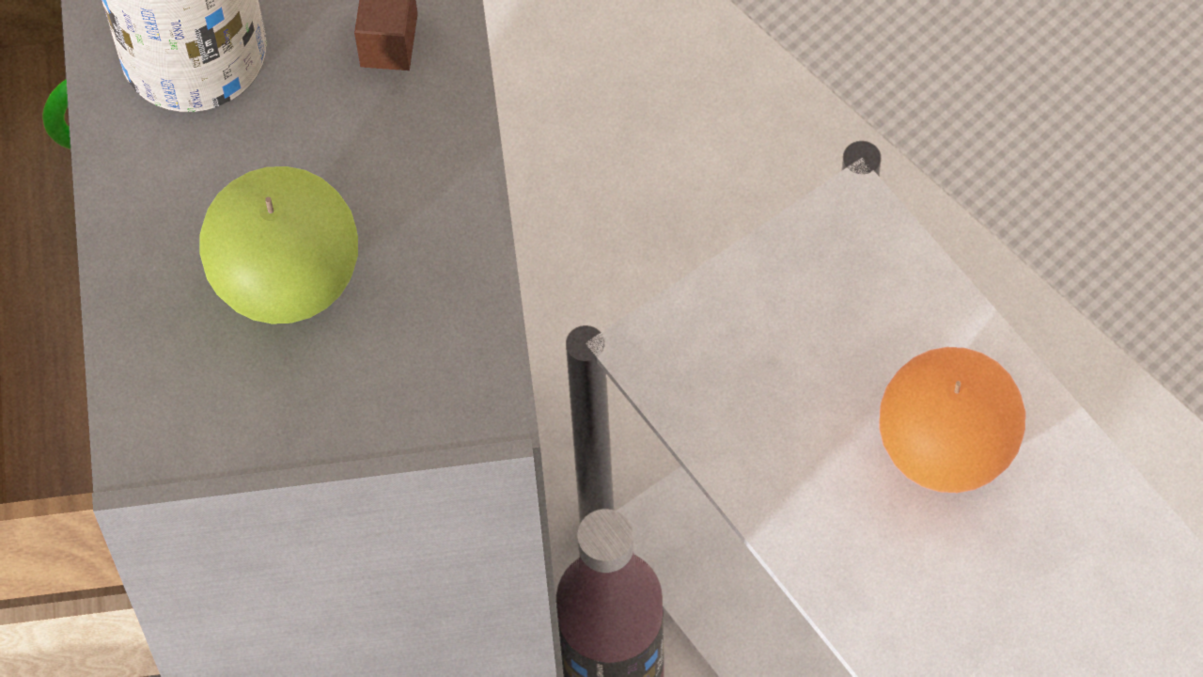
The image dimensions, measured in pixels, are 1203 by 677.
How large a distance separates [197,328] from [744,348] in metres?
0.444

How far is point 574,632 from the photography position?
189.9 cm

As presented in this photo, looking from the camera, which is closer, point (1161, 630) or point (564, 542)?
point (1161, 630)

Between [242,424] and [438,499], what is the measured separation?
91mm

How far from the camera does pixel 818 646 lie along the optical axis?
203.4cm

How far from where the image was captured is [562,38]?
7.314 ft

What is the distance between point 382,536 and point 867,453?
39.2 cm

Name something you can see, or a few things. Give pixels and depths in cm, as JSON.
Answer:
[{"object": "block", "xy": [385, 33], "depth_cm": 149.9}]

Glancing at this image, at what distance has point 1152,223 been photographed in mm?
2872

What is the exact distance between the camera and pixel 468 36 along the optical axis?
1.534 metres

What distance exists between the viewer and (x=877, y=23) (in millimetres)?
2963

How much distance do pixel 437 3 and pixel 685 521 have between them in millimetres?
604

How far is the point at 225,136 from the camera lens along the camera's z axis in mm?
1514

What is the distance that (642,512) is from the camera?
2074 millimetres

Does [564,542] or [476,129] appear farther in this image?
[564,542]

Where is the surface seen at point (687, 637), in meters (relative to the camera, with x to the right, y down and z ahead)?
(0.052, 0.180, 2.040)

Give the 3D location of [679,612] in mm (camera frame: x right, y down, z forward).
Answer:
(47, 165, 2045)

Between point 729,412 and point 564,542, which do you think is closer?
point 729,412
